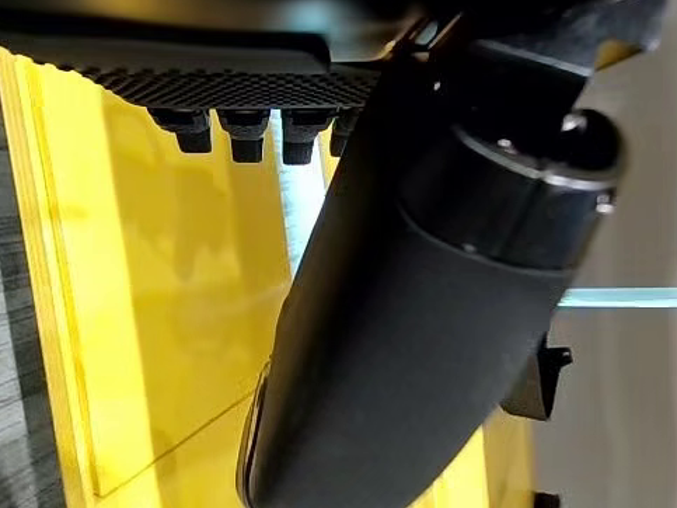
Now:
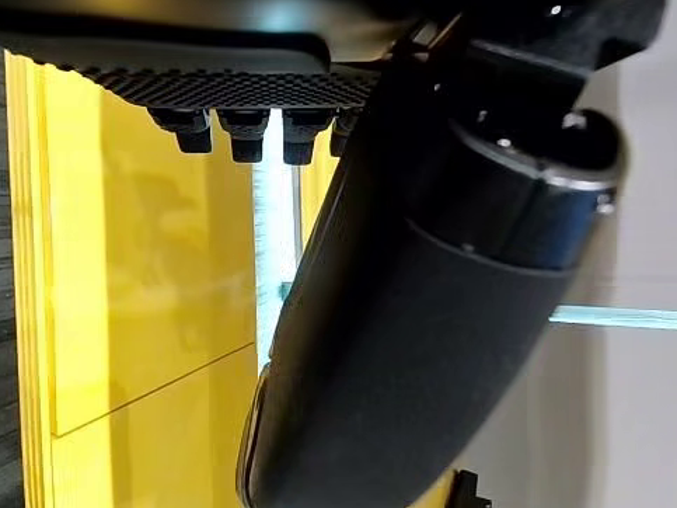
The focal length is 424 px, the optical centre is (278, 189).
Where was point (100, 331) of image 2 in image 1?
[135, 379]
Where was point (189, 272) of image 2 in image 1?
[223, 300]
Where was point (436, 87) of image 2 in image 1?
on the gripper
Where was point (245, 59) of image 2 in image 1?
on the gripper
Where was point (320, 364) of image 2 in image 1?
on the gripper
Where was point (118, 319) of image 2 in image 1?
[153, 362]
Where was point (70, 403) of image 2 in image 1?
[113, 458]
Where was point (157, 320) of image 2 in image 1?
[195, 356]
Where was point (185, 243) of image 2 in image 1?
[215, 270]
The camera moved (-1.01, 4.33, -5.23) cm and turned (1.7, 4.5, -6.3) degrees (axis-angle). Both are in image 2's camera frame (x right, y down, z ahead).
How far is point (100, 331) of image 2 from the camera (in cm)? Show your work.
In image 1: (135, 379)
Lens distortion: small
Without the rotation = (135, 379) rotated by (-1.7, -4.5, 6.3) degrees = (73, 381)
Parallax in y = 381 − 331 = 50 px
Pixels from centre = 381 − 189 = 192 px
Depth = (focal length × move down − pixels from centre × move ahead) ÷ parallax = (424 × 4.33 − 192 × (-5.23)) ÷ 50 = (1835.92 − (-1004.16)) ÷ 50 = 2840.08 ÷ 50 = 56.8 cm
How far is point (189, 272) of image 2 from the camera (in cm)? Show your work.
In image 1: (223, 300)
Lens distortion: small
Without the rotation = (223, 300) rotated by (-1.7, -4.5, 6.3) degrees = (175, 307)
Parallax in y = 307 − 272 = 35 px
Pixels from centre = 307 − 189 = 118 px
Depth = (focal length × move down − pixels from centre × move ahead) ÷ parallax = (424 × 4.33 − 118 × (-5.23)) ÷ 35 = (1835.92 − (-617.14)) ÷ 35 = 2453.06 ÷ 35 = 70.1 cm
